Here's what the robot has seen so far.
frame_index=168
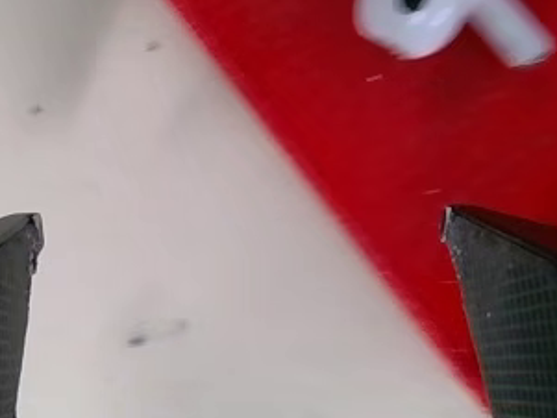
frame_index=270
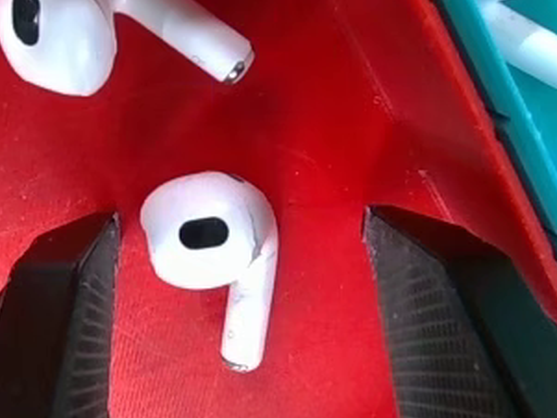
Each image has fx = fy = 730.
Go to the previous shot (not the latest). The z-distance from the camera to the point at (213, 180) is 15.3 cm.
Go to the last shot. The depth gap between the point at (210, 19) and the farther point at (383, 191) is 2.2 cm.
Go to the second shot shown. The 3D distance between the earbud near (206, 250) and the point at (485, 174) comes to 3.8 cm.
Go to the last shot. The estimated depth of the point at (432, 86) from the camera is 8.7 cm.
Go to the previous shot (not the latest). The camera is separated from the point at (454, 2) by 13.7 cm.
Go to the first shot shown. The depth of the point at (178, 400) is 16.4 cm.
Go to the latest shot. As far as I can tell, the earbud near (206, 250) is 10.1 cm from the camera.
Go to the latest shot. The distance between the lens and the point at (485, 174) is 8.8 cm.
